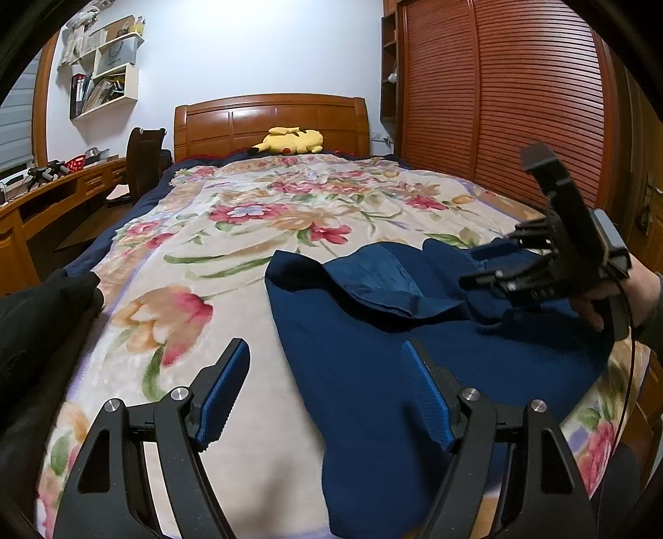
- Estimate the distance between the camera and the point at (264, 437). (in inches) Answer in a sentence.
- It's roughly 6.2 inches from the lens.
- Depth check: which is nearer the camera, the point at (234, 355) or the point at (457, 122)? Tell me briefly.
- Should be the point at (234, 355).
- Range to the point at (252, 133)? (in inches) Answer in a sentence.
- I'd say 57.9 inches.
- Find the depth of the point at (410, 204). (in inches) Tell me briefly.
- Close to 26.5 inches.
